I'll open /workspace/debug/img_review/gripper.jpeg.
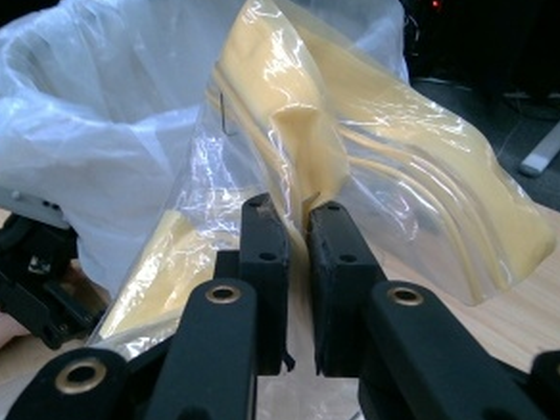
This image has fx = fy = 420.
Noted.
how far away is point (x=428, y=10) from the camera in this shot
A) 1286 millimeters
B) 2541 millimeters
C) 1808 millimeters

C) 1808 millimeters

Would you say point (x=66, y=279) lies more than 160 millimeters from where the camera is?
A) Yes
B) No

A) Yes

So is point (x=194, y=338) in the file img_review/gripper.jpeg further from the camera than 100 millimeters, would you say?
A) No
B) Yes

A) No

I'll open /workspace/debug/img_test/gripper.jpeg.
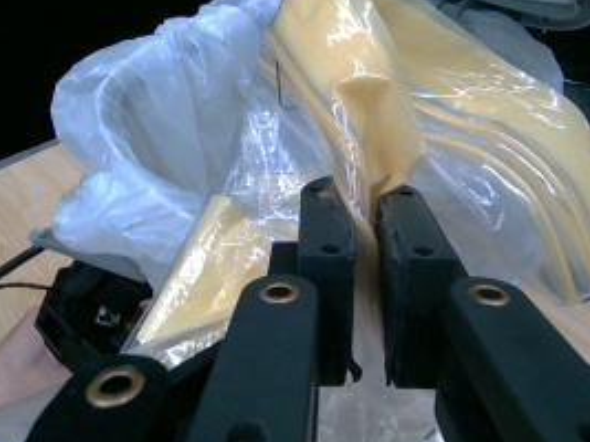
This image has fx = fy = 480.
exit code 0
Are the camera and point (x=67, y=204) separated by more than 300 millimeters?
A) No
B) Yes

A) No

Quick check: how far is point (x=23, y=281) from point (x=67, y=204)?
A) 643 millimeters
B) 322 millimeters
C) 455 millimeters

B) 322 millimeters

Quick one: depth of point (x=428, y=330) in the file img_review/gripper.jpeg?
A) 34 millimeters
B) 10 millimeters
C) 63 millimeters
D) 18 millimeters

C) 63 millimeters

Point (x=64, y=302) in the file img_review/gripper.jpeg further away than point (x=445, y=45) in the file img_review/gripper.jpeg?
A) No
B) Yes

A) No

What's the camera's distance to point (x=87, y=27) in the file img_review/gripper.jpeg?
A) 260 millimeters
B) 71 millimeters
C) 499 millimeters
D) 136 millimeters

A) 260 millimeters

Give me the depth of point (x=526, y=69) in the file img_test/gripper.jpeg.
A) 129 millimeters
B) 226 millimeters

B) 226 millimeters

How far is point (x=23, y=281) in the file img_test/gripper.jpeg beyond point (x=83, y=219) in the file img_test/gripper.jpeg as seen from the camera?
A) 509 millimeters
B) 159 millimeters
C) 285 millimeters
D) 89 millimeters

C) 285 millimeters

